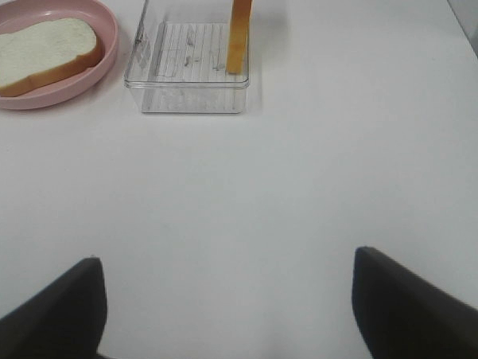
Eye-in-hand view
Q1. how far ahead of the gripper tips is the cheese at pixel (235, 43) along its axis
Report lengths in m. Answer in a sentence.
A1. Measured along the approach axis, the fingertips are short of the cheese at pixel (235, 43) by 0.368 m.

Q2. aim check on the cheese at pixel (235, 43), tolerance 0.03 m
Reply YES or NO.
A2. NO.

